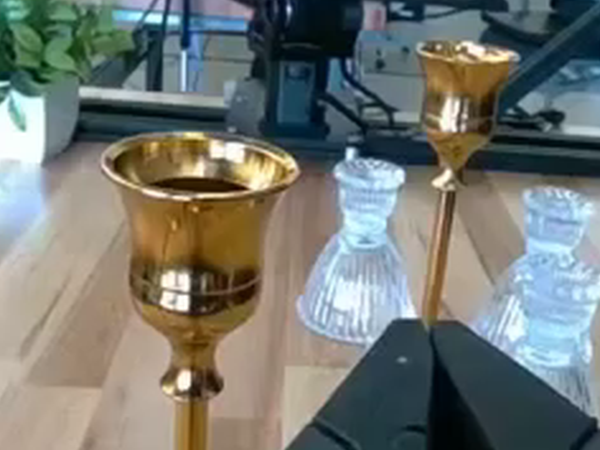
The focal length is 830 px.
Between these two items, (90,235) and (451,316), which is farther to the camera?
(90,235)

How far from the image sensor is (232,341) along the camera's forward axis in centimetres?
41.6

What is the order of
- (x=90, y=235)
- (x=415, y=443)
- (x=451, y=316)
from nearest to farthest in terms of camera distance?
(x=415, y=443) → (x=451, y=316) → (x=90, y=235)

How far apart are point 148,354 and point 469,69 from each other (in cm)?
22.5

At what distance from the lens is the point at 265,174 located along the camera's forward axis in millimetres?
146

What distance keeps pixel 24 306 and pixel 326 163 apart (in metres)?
0.287

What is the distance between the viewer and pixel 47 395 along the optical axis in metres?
0.363

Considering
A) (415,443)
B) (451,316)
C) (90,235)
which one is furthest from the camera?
(90,235)

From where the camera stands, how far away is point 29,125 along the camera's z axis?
2.090 feet

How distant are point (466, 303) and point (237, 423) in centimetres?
16.6

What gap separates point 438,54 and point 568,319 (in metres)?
0.166

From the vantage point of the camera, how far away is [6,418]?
0.348 m

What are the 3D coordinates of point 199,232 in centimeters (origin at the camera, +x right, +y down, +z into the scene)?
(-1.7, 0.1, 14.0)

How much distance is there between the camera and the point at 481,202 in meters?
0.602

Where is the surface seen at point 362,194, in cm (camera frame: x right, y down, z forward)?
(3.5, -1.7, 45.5)

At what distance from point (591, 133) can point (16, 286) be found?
0.568 metres

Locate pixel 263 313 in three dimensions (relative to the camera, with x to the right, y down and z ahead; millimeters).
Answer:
(-19, 47, 441)

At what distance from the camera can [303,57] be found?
0.697 metres

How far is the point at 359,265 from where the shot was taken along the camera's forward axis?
0.475 m

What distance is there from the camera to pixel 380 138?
0.704 metres

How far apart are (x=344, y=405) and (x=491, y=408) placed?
0.014m

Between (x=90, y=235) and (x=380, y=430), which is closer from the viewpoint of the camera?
(x=380, y=430)
